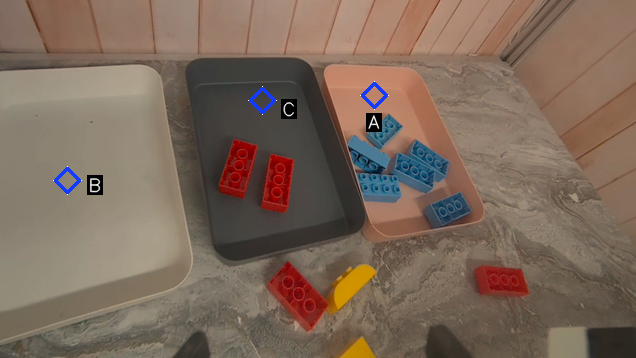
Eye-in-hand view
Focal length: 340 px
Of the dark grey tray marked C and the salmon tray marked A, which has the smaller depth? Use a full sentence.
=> Of the salmon tray marked A and the dark grey tray marked C, the one nearer the lens is the dark grey tray.
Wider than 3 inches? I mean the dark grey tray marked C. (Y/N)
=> Y.
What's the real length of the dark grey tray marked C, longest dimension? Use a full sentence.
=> In the real world, the longest dimension of the dark grey tray marked C is about 10 inches.
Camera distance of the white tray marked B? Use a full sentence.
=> The white tray marked B has a depth from the camera of 15 inches.
